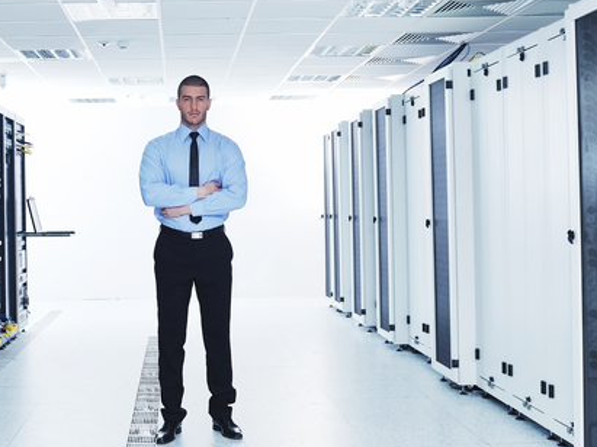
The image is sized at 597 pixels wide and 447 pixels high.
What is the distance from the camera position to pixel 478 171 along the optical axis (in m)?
4.53

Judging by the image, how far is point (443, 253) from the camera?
5.17 m

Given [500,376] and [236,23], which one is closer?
[500,376]

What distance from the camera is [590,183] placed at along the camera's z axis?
325cm

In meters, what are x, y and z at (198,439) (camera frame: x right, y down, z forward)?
(-0.49, 1.04, 3.76)

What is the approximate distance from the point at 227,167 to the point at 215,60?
14.6ft

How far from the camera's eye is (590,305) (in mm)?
3270

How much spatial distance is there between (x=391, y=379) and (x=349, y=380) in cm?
27

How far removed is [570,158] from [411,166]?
2239mm

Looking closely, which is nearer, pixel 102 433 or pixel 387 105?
pixel 102 433

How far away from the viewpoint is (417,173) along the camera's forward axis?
17.8 feet

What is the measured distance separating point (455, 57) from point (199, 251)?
14.4ft

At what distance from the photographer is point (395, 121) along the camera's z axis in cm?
592

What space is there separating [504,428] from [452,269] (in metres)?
1.08

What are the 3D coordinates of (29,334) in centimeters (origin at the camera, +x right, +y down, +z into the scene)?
(-252, 104, 703)

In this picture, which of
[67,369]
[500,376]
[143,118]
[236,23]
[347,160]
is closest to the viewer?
[500,376]

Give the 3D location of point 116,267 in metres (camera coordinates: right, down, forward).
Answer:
(-2.48, 0.60, 10.33)

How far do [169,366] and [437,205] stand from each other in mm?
2264

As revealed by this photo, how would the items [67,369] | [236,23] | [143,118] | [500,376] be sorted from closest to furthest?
[500,376]
[67,369]
[236,23]
[143,118]

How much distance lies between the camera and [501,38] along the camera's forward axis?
7.75 m

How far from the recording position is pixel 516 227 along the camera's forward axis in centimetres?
407

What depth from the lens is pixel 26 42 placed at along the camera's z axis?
665cm

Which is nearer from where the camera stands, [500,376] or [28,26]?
[500,376]
